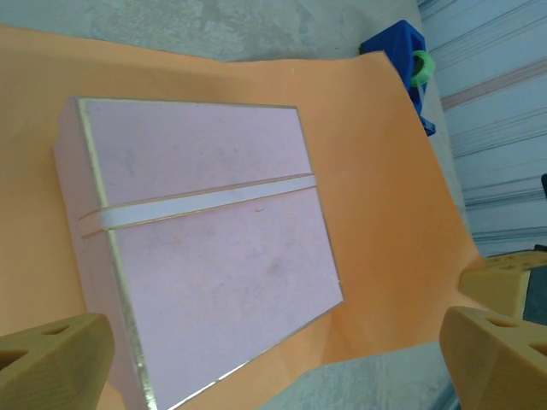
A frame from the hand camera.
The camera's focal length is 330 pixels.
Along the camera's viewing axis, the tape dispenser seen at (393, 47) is 42.4 cm out.
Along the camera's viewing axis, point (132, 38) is 24.3 cm out.
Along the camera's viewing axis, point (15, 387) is 6.2 cm out.
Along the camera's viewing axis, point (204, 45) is 28.6 cm out.
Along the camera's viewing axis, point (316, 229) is 23.5 cm out.
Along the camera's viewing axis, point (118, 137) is 15.4 cm out.
